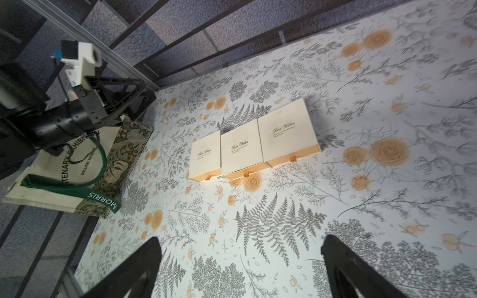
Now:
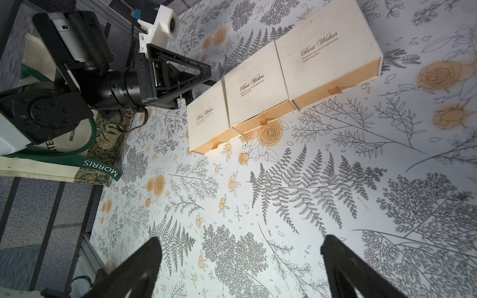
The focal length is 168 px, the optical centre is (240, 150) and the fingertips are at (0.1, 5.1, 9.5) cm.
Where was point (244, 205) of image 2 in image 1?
[229, 239]
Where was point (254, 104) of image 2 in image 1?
[240, 161]
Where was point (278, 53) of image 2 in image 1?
[258, 127]
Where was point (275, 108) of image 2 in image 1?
[254, 166]
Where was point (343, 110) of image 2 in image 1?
[301, 170]
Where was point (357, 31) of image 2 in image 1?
[305, 124]
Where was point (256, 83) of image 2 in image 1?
[243, 146]
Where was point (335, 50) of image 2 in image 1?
[292, 133]
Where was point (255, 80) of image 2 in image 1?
[242, 144]
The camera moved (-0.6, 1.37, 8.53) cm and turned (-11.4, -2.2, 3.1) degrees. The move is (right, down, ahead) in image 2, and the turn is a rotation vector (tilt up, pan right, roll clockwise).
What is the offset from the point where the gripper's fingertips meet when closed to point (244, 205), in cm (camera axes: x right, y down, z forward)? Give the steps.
In image 1: (229, 239)
Lens distortion: small
Corrected for the turn = (229, 239) rotated by (11.4, 2.2, -3.1) degrees = (240, 200)
Shift in y = 200 - 205 = -5 px, too small to triangulate
Depth by eye ~ 24.9 cm
Right of the camera ~ 0.5 cm
Down from the camera ~ 7.7 cm
Offset = (right, down, depth) - fingertips = (0.5, 7.7, 24.9) - (0.1, 5.1, 9.5) = (0.4, 2.6, 15.4) cm
Would closing now pinch that exact spot? no
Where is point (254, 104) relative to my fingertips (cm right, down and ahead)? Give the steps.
In image 1: (240, 161)
Lens distortion: small, but non-square pixels can throw off triangulation
Depth by eye ~ 22.8 cm
Right of the camera ~ 1.9 cm
Down from the camera ~ -5.8 cm
Offset = (right, down, depth) - fingertips = (1.9, -5.8, 22.8) - (0.1, 5.1, 9.5) = (1.8, -10.9, 13.3) cm
Would closing now pinch that exact spot? no
